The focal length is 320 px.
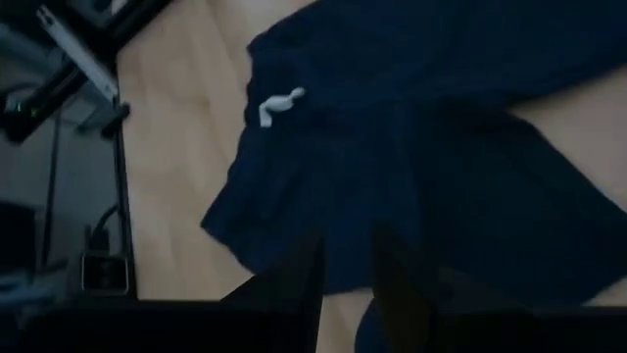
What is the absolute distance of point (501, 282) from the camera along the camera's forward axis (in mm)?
190

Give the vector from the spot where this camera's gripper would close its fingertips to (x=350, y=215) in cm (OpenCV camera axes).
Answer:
(1.6, 1.0, 13.8)

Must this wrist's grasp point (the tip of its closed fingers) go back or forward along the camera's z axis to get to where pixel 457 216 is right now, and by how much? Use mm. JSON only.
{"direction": "forward", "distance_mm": 104}

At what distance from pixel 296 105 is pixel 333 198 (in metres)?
0.105

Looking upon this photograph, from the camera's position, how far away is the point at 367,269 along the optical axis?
226 mm

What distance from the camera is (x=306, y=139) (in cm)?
29.2

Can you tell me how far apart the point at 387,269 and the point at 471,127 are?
0.182 meters

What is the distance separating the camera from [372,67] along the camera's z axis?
287 millimetres

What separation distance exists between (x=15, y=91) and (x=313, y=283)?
778mm

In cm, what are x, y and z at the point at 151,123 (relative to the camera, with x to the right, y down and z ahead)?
(-21.7, -7.4, 42.1)

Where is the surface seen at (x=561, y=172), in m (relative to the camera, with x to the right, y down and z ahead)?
(0.152, -0.004, 0.195)

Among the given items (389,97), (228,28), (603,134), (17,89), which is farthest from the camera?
(17,89)

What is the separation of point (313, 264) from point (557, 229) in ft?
0.597

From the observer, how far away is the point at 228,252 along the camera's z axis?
0.290 m

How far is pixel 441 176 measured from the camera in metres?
0.227

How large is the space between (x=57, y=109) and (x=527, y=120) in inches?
28.83

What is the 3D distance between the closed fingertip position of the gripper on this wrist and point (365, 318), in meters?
0.134

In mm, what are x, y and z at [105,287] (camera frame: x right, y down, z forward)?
(-205, 106, 308)

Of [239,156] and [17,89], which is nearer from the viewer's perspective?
[239,156]

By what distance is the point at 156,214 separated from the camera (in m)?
0.353

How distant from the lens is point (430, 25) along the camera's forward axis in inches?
10.81

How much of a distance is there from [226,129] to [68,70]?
0.442 meters

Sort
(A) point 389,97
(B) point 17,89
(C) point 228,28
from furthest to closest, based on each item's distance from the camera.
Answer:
(B) point 17,89 → (C) point 228,28 → (A) point 389,97

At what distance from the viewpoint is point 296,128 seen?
0.983ft

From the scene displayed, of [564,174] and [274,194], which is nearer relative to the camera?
[564,174]

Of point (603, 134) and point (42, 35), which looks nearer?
point (603, 134)

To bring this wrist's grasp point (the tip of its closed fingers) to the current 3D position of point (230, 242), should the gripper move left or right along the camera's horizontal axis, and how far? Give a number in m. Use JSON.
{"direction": "left", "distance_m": 0.087}
